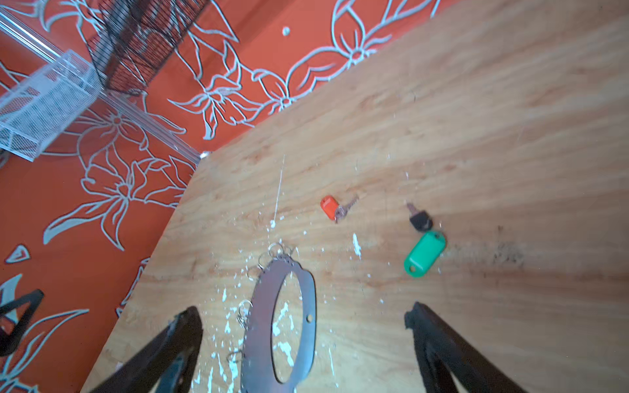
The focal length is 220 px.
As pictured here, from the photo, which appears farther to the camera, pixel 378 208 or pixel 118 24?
pixel 118 24

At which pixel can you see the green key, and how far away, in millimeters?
(425, 254), 219 millimeters

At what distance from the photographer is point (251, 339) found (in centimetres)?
30.4

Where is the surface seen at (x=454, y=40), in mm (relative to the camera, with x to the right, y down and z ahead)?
(237, -228, 354)

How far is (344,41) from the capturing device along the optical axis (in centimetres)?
51.1

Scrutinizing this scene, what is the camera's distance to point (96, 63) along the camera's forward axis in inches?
25.42

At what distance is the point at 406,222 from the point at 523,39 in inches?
10.56

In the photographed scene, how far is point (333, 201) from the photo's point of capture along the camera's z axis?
0.336 metres

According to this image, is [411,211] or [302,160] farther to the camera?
[302,160]

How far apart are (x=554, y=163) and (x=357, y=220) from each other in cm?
19.3

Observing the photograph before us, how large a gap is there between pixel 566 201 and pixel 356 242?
18.7cm

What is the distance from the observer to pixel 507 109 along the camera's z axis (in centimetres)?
24.7

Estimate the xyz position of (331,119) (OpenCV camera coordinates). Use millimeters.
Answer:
(49, -141, 458)

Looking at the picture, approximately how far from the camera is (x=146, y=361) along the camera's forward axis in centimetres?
6.6

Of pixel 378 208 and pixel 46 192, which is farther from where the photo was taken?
pixel 46 192

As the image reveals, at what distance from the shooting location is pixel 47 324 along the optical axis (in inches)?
21.95

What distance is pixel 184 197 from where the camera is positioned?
31.52 inches

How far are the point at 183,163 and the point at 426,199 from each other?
94.9cm
